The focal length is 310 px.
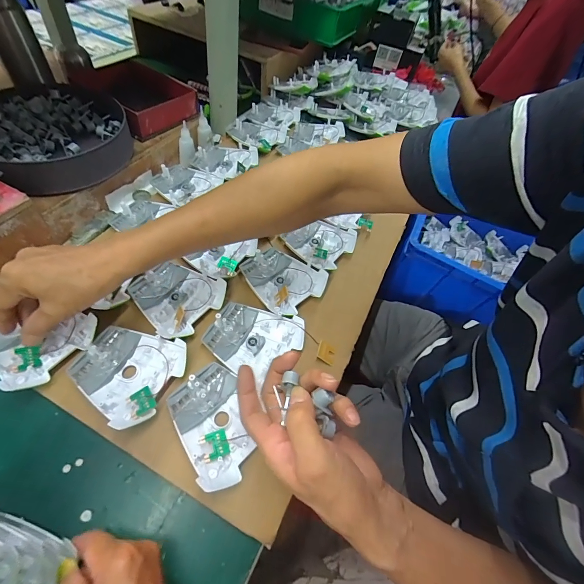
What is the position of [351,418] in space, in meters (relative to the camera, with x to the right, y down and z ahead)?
(0.049, 0.105, 0.267)

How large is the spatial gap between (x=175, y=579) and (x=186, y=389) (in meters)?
0.158

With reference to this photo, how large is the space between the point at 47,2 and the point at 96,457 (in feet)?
2.790

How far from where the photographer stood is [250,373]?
1.006 ft

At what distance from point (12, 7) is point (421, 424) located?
2.706 ft

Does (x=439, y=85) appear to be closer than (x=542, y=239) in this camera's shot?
No

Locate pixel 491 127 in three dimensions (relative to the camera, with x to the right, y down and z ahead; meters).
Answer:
(0.157, -0.130, 0.248)

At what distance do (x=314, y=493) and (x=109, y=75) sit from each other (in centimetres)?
74.3

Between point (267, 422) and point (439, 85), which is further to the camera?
point (439, 85)

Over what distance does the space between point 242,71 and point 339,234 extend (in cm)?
58.2

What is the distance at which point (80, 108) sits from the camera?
486 mm

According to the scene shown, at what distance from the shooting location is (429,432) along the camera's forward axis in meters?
0.442

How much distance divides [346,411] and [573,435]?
14.9 centimetres

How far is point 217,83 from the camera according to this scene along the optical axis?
1.869 ft

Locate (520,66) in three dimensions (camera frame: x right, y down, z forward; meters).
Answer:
(0.556, -0.548, 0.758)

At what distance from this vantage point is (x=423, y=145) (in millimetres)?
266

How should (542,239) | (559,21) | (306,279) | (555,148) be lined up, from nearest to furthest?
(555,148) < (542,239) < (306,279) < (559,21)

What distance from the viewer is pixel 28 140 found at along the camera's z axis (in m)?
0.429

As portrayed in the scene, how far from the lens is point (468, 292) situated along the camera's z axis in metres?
0.670

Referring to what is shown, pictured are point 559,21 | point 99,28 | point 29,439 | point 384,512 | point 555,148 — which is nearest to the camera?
point 555,148

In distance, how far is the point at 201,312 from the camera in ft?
1.302

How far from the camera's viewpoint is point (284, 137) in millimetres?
636

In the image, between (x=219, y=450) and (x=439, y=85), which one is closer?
(x=219, y=450)
